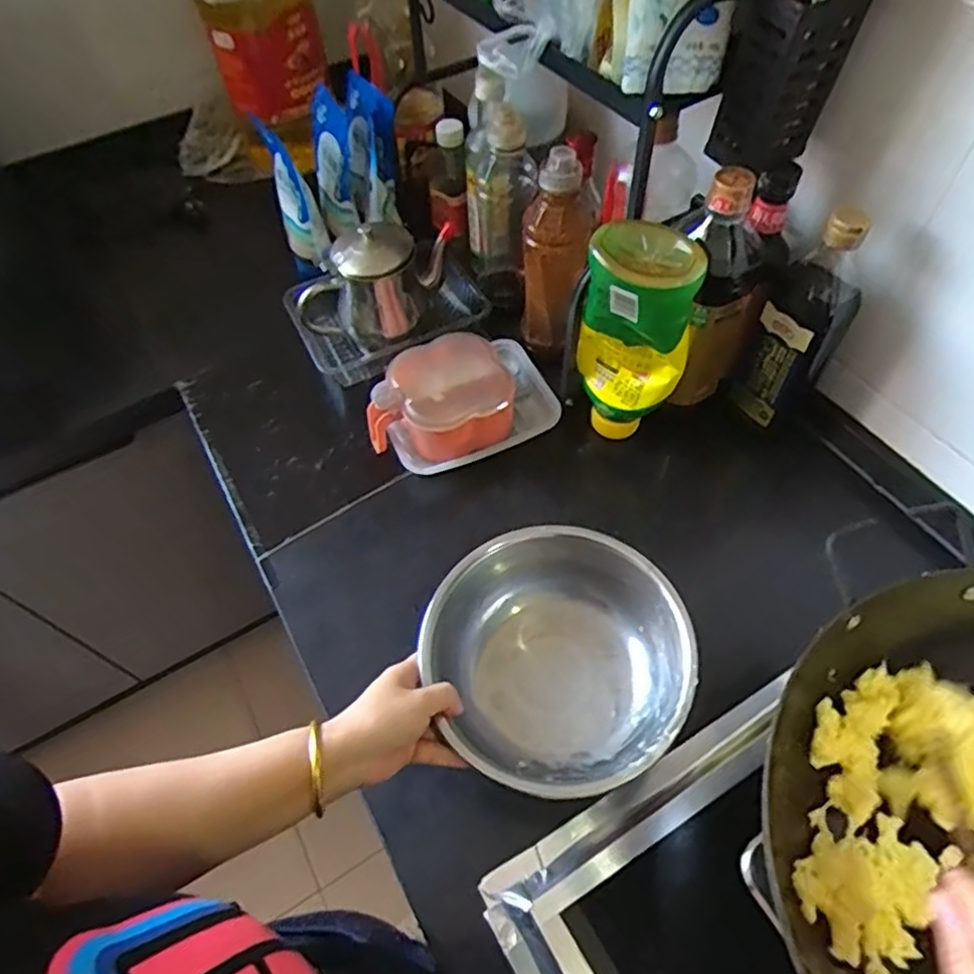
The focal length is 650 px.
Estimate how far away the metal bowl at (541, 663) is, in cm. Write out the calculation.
Opposite edges: (417, 663), (699, 663)
True span ≈ 22.7 cm
Apparent span = 699 − 417 = 282 px
Depth = focal length × true span / apparent span = 650 × 22.7 / 282 = 52.3 cm
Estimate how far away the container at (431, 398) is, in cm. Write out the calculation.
Opposite edges: (370, 396), (515, 396)
True span ≈ 15.8 cm
Apparent span = 515 − 370 = 145 px
Depth = focal length × true span / apparent span = 650 × 15.8 / 145 = 70.8 cm
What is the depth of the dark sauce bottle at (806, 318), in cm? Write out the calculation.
Opposite edges: (867, 217), (744, 415)
True span ≈ 21.6 cm
Apparent span = √((867 − 744)² + (415 − 217)²) = 233 px
Depth = focal length × true span / apparent span = 650 × 21.6 / 233 = 60.3 cm
